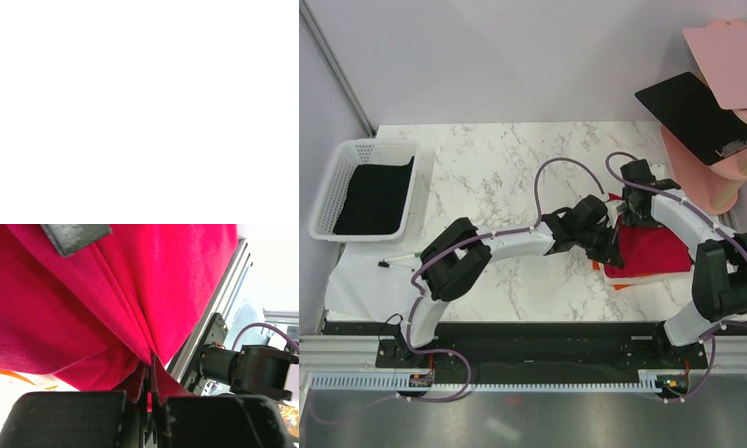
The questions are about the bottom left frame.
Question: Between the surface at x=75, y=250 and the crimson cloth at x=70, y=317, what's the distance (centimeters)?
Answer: 7.1 centimeters

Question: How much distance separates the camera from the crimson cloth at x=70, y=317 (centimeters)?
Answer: 13.0 centimeters

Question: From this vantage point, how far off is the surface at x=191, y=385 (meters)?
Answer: 0.335 meters

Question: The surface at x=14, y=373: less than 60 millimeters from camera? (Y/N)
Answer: N

